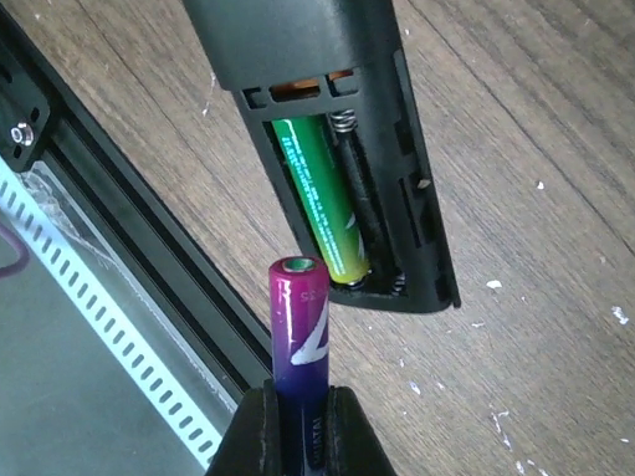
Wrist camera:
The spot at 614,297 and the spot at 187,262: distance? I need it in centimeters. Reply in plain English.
Somewhere around 23.1 cm.
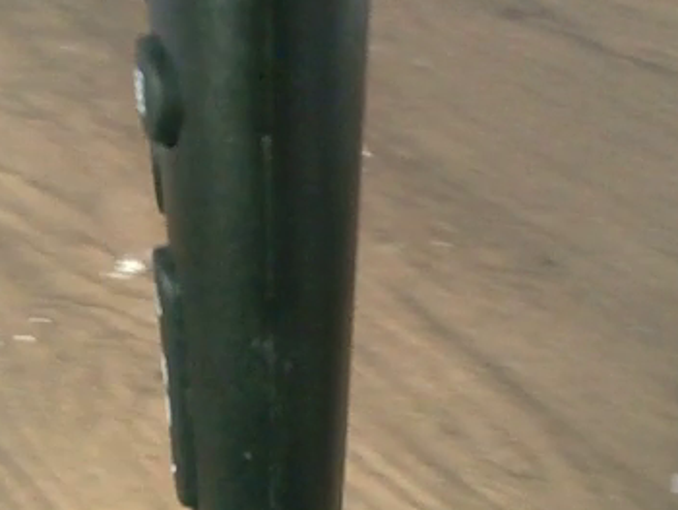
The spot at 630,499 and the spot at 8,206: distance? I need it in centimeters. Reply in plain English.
Somewhere around 35.1 cm.
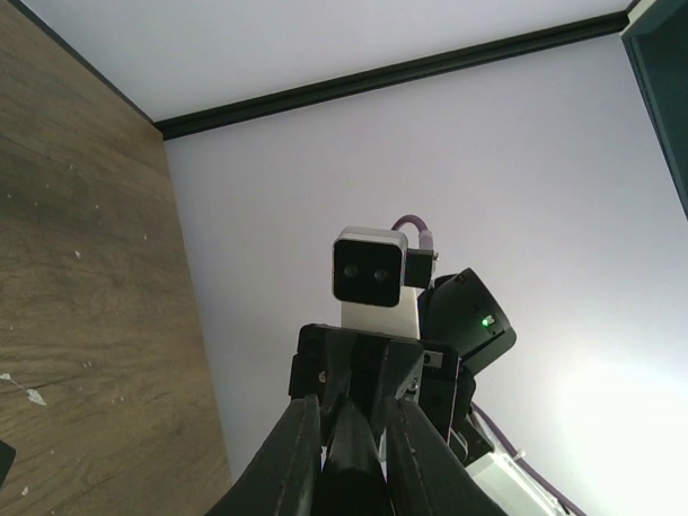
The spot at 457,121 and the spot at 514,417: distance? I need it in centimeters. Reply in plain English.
Somewhere around 57.5 cm.
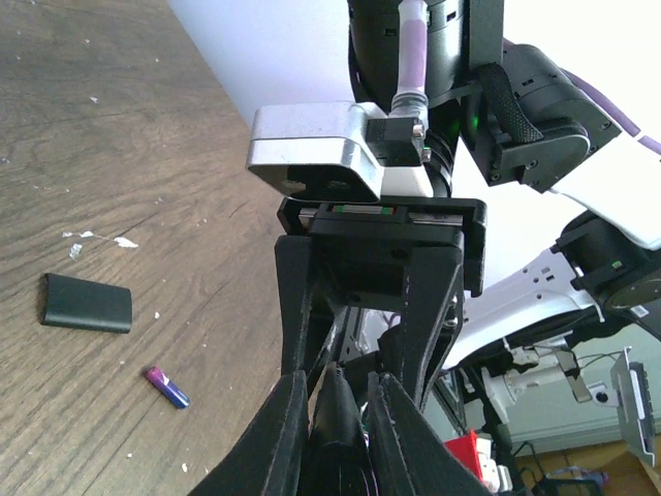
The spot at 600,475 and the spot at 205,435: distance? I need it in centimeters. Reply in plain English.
Somewhere around 382.0 cm.
